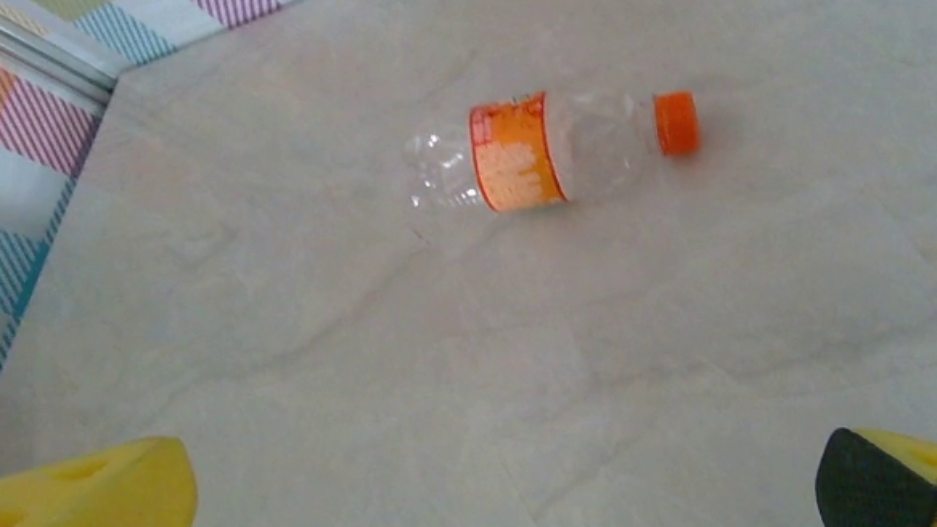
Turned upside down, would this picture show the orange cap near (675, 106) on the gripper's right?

no

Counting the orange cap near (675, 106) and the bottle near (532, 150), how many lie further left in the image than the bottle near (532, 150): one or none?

none

